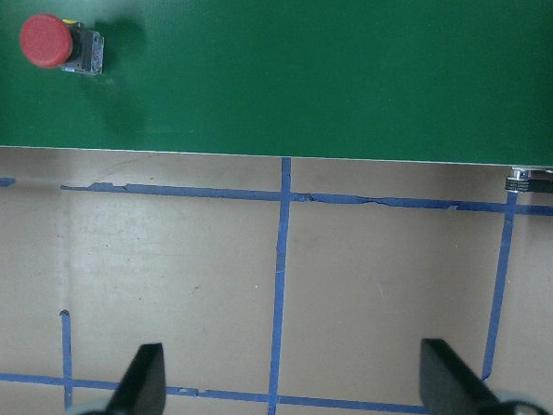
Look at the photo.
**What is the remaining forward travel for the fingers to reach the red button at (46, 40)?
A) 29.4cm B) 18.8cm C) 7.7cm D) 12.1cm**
B)

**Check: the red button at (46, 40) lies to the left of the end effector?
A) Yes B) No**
A)

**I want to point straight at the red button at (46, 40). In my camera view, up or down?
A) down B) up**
B)

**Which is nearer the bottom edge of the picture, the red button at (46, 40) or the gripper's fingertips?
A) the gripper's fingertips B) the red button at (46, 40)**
A)

